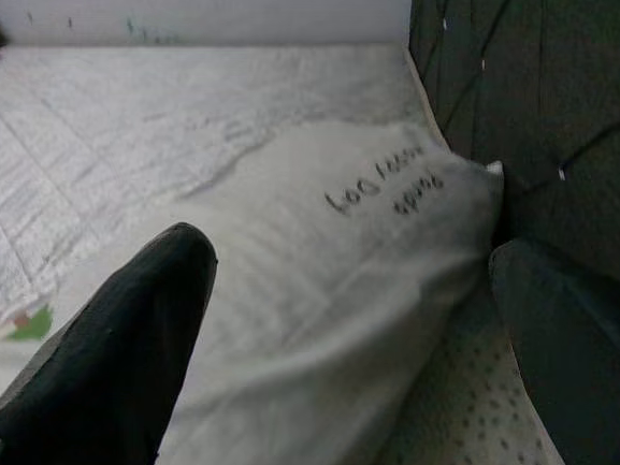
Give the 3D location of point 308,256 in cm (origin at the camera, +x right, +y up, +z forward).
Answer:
(-0.1, -1.9, 35.1)

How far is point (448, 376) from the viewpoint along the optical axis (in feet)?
1.45

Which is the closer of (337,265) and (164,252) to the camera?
(164,252)

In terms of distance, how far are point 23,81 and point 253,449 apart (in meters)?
1.25

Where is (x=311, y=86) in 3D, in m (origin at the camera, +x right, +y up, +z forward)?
(0.002, 0.341, 1.025)

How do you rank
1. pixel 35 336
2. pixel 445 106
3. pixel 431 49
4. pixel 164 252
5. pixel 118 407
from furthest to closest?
pixel 431 49 > pixel 445 106 > pixel 35 336 > pixel 164 252 > pixel 118 407

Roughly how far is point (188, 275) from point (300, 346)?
0.23 metres

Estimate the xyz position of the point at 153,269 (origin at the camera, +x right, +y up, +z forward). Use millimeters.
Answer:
(-28, -6, 78)

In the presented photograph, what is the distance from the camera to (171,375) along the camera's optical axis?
0.08 m

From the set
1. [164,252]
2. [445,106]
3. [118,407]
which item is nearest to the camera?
[118,407]

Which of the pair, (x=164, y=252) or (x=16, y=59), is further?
(x=16, y=59)

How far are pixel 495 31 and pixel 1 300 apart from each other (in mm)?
706

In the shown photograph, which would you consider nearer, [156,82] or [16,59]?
[156,82]

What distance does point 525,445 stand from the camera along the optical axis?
15.19 inches

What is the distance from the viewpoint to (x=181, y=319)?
8.3cm

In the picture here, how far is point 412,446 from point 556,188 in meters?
0.27

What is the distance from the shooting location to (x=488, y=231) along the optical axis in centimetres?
48.8

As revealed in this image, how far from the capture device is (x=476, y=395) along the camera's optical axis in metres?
0.42

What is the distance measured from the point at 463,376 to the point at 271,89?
0.80m

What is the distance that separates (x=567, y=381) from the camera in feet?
0.25

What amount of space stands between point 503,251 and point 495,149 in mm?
510

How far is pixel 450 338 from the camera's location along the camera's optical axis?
18.71 inches

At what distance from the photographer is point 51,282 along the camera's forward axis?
570 millimetres
